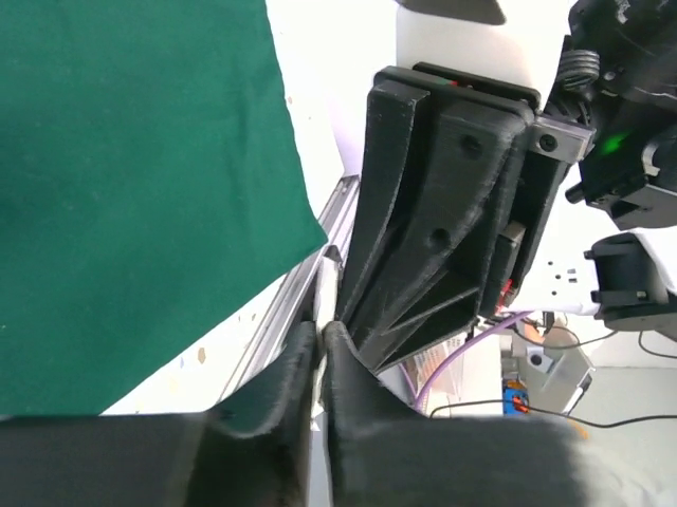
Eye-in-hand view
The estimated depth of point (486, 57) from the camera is 5.4 in.
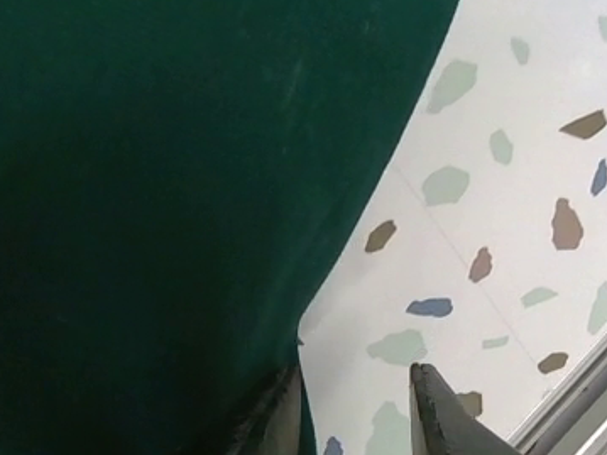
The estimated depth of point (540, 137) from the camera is 7.3 in.
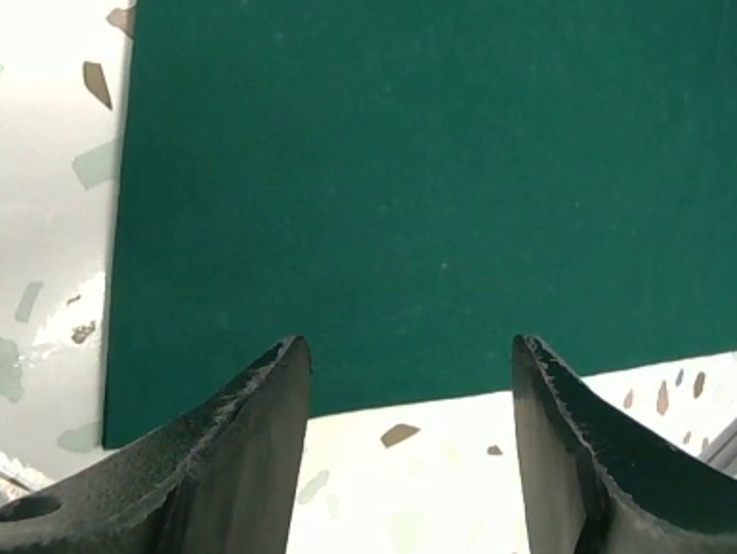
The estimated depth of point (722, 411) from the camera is 17.4 in.
